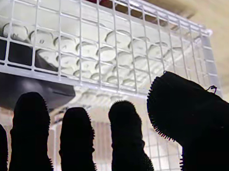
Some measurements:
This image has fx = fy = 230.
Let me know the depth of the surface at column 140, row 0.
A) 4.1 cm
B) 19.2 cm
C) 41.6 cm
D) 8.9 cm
B
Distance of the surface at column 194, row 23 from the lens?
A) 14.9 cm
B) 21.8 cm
B
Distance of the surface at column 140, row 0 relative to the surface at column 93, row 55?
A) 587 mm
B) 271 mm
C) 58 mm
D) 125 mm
C
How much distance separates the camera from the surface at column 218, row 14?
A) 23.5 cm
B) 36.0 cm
A
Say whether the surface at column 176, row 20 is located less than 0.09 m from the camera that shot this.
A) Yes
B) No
B
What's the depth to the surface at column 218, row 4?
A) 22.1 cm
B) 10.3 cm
A
